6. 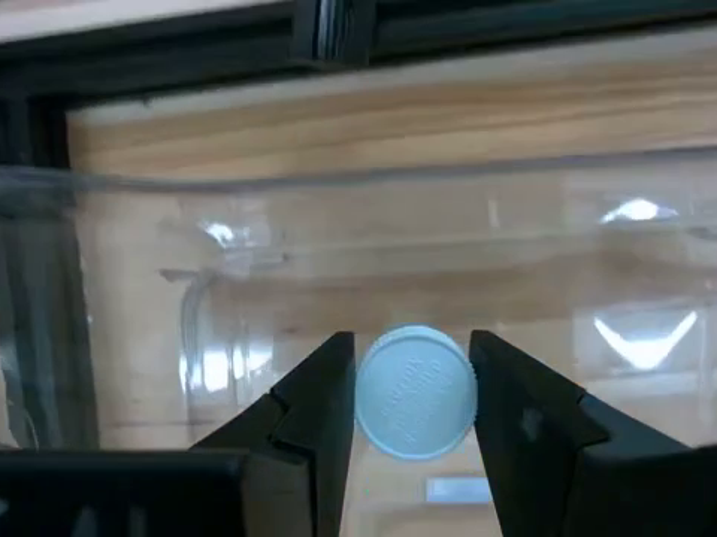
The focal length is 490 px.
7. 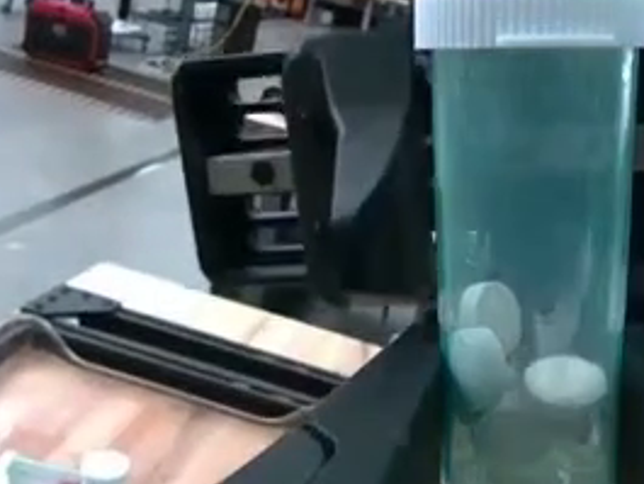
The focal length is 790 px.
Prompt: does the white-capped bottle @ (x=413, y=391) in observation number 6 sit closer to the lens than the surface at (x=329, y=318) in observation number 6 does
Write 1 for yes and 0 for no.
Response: 1

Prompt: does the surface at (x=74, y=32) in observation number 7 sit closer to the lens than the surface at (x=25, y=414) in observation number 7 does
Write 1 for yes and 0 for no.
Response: 0

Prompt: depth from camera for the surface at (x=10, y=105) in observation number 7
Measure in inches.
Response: Roughly 175.1 inches.

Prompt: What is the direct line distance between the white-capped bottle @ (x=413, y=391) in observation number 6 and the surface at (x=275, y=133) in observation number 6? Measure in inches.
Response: Somewhere around 4.8 inches.

